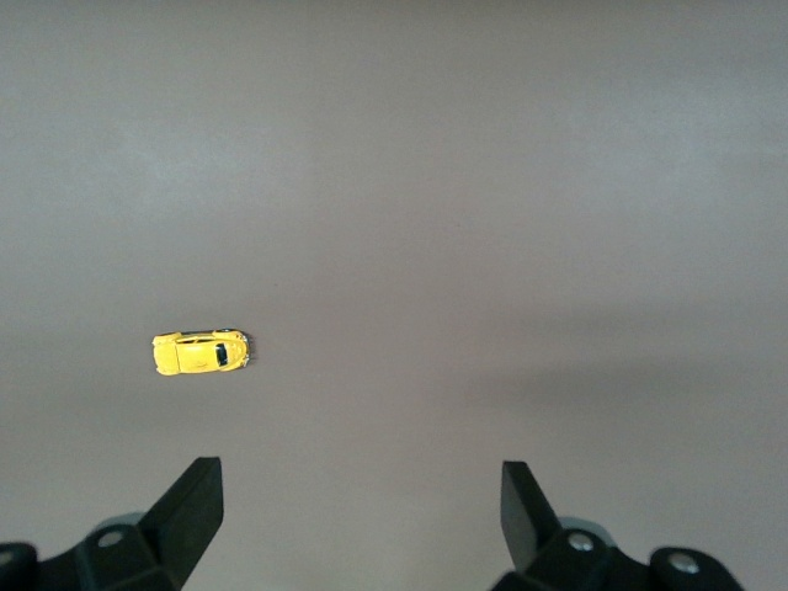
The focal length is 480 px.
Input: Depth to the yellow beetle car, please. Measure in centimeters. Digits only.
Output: 52.1
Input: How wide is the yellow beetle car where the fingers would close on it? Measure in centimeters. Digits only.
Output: 4.6
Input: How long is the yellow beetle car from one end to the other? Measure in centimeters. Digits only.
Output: 10.4
